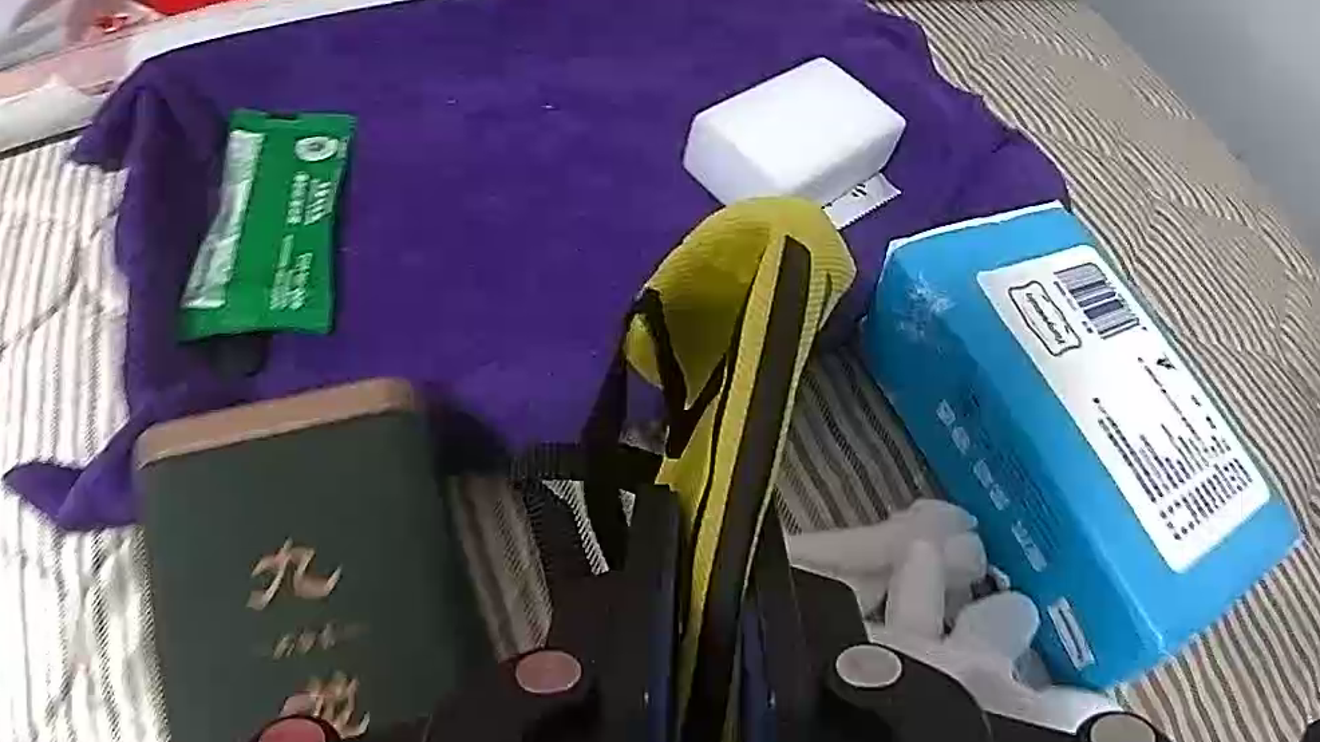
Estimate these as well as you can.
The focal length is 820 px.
> Grasp planning: width of the white sponge at 813,134?
Roughly 5.4 cm.
> Which is farther away in this picture, the white sponge at 813,134 or the green packet at 261,272?
The white sponge.
> how far between the purple towel at 514,194 and the white sponge at 813,134
Roughly 11.9 cm.
> Which object lies further away from the lens, the yellow cloth at 715,284 or the purple towel at 514,194?
The purple towel.
